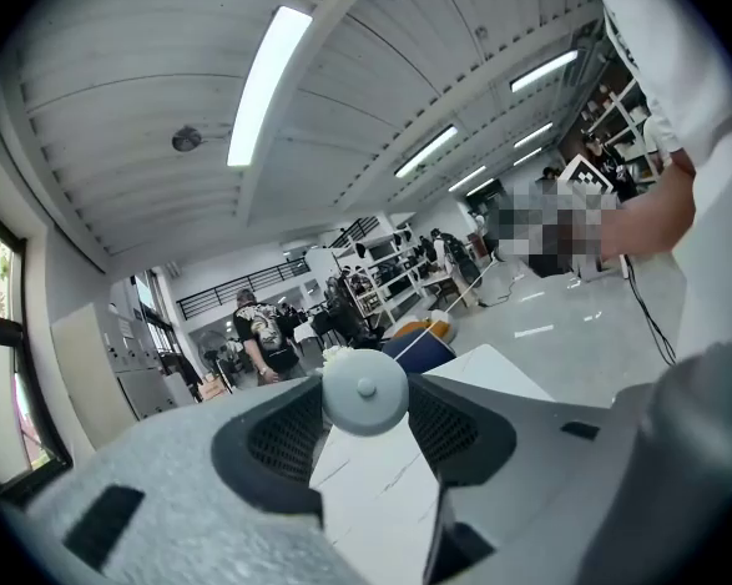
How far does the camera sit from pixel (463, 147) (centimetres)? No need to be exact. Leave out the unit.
330

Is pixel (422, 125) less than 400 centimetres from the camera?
yes

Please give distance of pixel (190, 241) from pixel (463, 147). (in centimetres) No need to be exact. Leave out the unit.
534

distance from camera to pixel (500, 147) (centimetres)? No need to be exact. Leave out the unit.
374

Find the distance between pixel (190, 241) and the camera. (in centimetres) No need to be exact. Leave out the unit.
178

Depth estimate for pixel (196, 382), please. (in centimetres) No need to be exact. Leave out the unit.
263

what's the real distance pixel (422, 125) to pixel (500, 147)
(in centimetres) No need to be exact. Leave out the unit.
378

